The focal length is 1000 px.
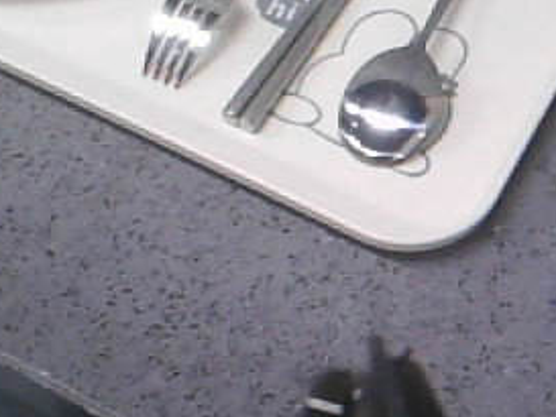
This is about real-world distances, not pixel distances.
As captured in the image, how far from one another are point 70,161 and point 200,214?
0.178 feet

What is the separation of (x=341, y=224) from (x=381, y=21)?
103mm

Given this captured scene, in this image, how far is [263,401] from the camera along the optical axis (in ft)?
1.050

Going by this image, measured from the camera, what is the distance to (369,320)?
0.332 metres

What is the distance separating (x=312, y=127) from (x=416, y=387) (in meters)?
0.269

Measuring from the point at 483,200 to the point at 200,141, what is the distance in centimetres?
10.6

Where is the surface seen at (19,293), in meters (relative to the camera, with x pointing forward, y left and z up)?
(0.346, 0.086, -0.028)

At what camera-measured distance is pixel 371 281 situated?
0.339m

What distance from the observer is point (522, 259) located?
0.339m

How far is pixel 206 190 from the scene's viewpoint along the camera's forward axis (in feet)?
1.190

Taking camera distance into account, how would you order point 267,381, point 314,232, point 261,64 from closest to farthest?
point 267,381, point 314,232, point 261,64

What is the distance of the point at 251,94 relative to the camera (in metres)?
0.376

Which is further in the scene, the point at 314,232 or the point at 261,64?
the point at 261,64

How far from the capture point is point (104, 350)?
13.11 inches

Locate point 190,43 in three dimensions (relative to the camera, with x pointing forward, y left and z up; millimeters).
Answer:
(385, 33, 63)

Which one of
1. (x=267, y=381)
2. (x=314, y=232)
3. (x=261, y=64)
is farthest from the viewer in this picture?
(x=261, y=64)

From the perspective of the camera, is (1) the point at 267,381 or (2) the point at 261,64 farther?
(2) the point at 261,64

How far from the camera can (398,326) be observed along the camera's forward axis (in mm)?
330

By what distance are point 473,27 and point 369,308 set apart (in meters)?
0.130

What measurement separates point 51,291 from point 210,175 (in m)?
0.068

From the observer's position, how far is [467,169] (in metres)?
0.357

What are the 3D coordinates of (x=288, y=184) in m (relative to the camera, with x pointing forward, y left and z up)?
(0.360, -0.004, 0.009)
